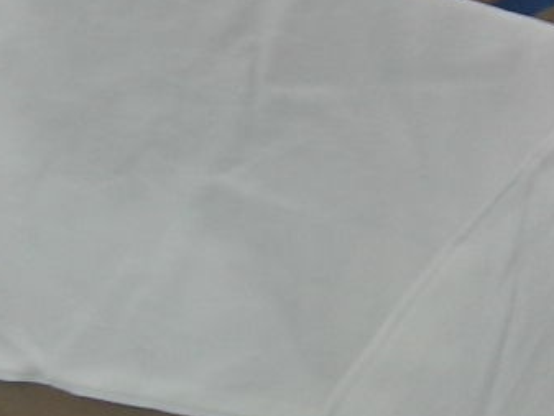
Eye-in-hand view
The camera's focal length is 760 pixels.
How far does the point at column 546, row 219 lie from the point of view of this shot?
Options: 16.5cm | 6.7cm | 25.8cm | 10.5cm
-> 25.8cm
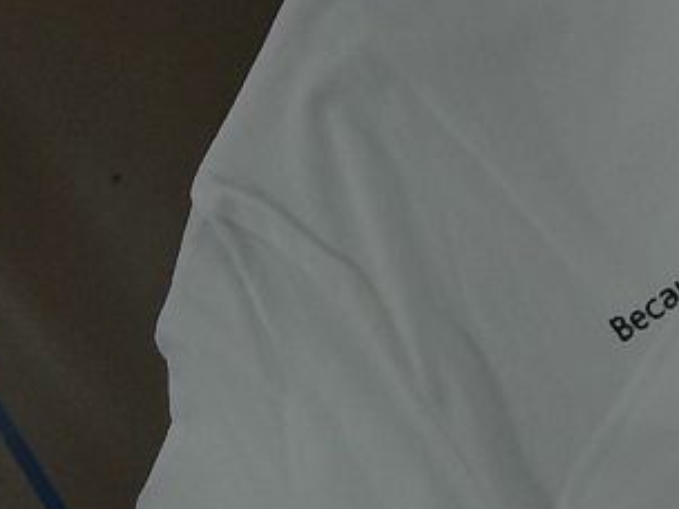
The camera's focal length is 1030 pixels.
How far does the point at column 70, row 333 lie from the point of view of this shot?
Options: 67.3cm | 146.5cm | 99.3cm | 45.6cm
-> 45.6cm
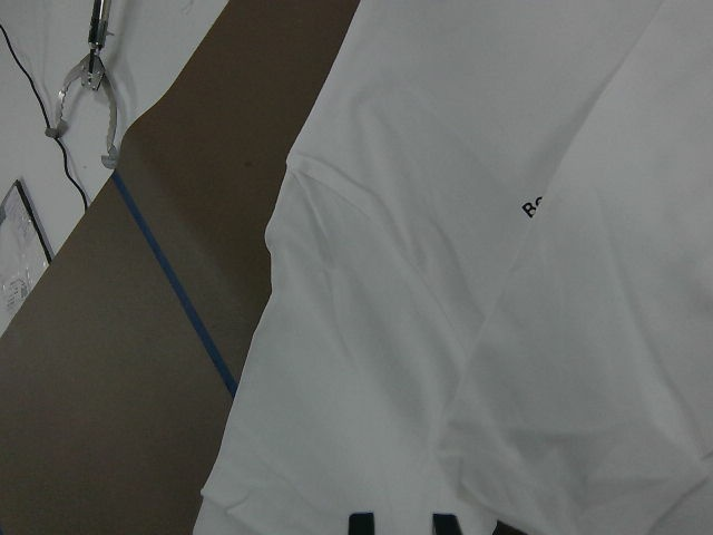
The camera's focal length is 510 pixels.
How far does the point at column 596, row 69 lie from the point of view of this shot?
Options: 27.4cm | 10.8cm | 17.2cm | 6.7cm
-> 27.4cm
